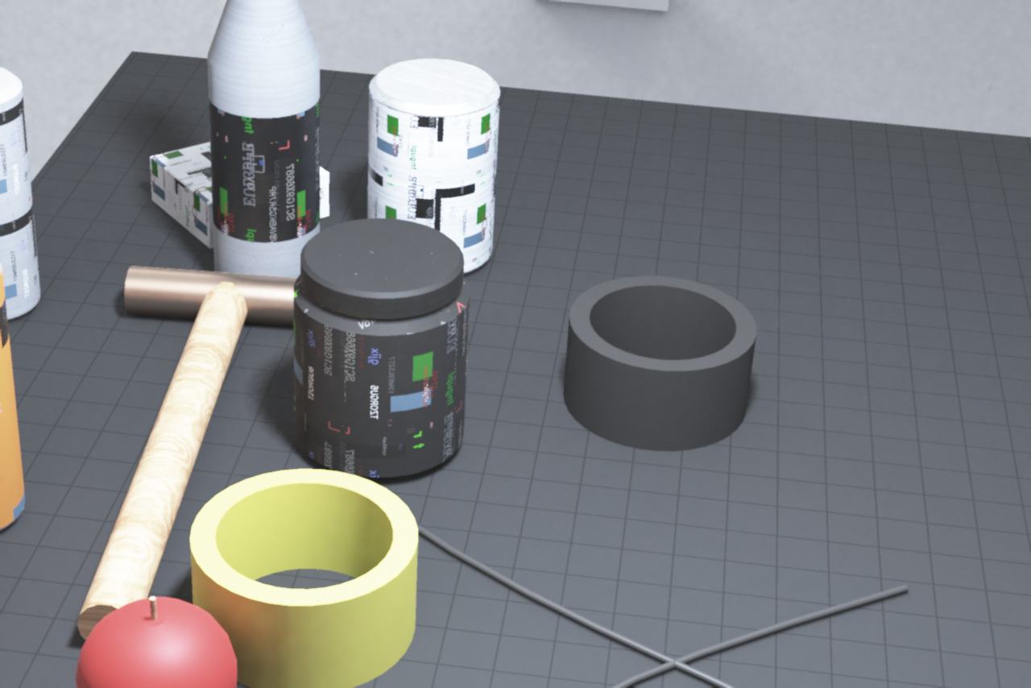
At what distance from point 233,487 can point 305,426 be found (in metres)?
0.097

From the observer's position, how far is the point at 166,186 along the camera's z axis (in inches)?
45.83

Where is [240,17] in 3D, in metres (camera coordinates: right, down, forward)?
(-0.144, -0.171, 1.011)

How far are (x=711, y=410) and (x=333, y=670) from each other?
0.866 ft

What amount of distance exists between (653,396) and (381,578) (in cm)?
21.6

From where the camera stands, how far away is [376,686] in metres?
0.817

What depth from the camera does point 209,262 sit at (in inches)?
44.30

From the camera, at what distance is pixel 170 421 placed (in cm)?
93.6

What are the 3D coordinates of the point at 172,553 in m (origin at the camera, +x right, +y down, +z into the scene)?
(-0.158, 0.096, 0.889)

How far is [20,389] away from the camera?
1000 millimetres

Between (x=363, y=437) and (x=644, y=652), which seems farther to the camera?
(x=363, y=437)

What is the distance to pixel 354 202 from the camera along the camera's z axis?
1200 mm

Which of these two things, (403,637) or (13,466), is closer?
(403,637)

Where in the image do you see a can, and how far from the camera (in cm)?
(436,151), 107.3 cm

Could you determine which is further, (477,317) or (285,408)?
(477,317)

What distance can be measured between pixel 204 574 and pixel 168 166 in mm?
420

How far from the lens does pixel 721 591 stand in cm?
88.5

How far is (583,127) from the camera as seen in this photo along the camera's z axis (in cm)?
131.2
